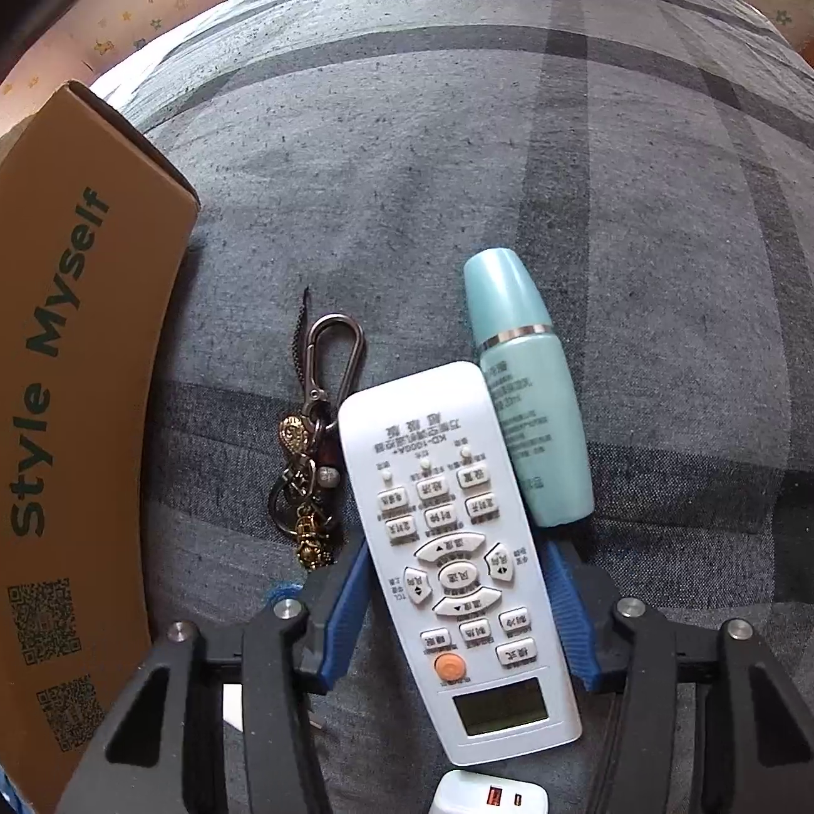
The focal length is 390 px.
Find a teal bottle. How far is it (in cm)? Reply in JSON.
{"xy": [530, 401], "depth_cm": 10.3}
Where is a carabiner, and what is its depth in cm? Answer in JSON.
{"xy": [313, 439], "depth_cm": 12.3}
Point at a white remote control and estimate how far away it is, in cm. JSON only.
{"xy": [454, 551], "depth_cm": 10.4}
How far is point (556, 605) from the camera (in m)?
0.096
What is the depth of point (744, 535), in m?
0.104
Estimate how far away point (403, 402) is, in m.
0.111
